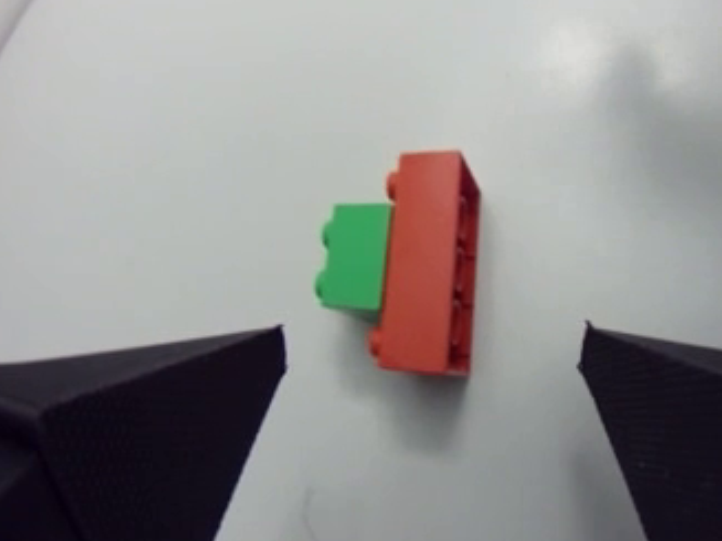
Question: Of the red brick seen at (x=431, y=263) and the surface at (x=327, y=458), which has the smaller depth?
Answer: The red brick seen at (x=431, y=263).

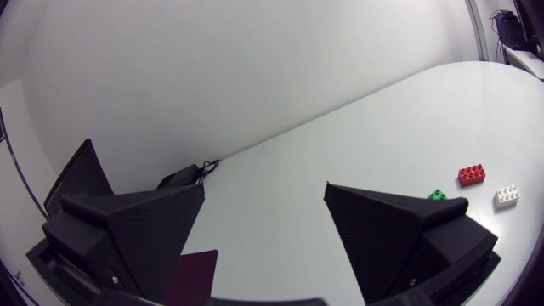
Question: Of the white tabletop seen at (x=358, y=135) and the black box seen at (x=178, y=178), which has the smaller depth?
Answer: The white tabletop.

